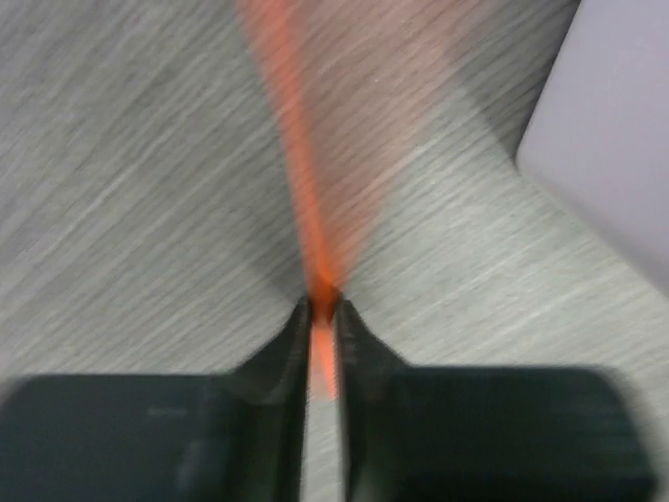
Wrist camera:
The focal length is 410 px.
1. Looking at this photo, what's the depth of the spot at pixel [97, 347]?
Depth: 15.8 centimeters.
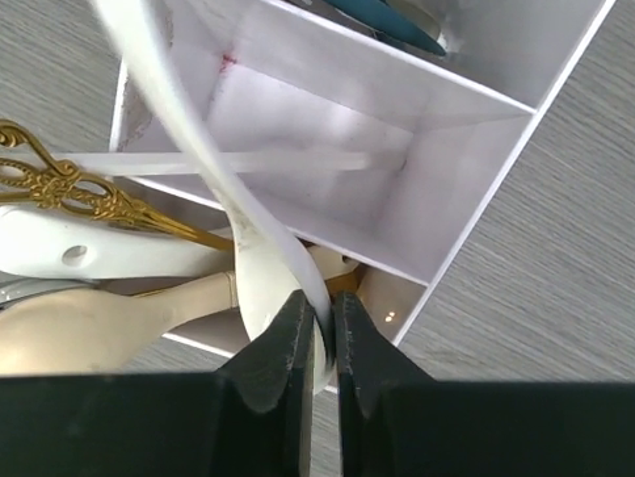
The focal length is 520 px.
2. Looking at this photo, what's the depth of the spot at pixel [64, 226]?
Depth: 13.2 centimeters.
